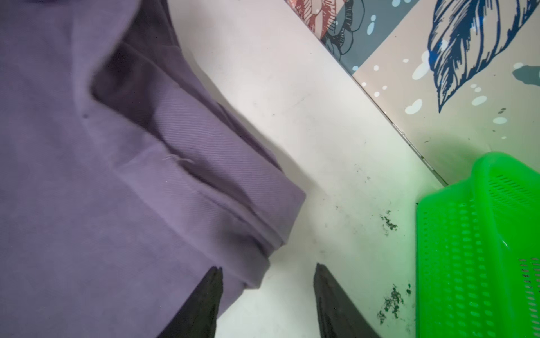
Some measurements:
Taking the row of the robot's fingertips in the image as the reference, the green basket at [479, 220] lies above it.
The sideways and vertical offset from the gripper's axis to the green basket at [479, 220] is 8.5 inches to the right and 1.7 inches down.
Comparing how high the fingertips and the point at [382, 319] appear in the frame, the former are higher.
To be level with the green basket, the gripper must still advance 3.5 inches.
